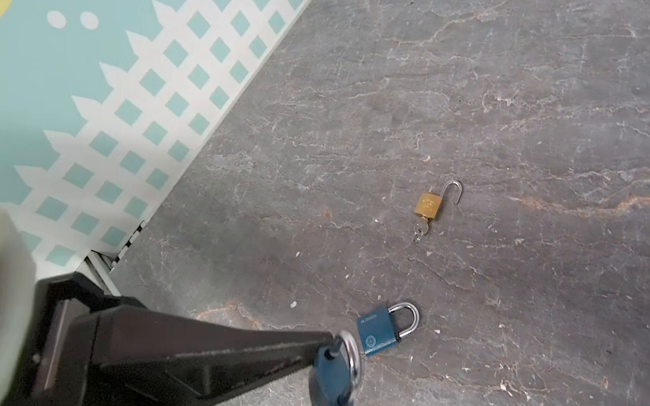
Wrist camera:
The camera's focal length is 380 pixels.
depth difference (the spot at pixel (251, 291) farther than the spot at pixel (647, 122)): 16 centimetres.
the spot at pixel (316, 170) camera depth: 52 centimetres.
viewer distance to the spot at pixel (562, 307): 29 centimetres.
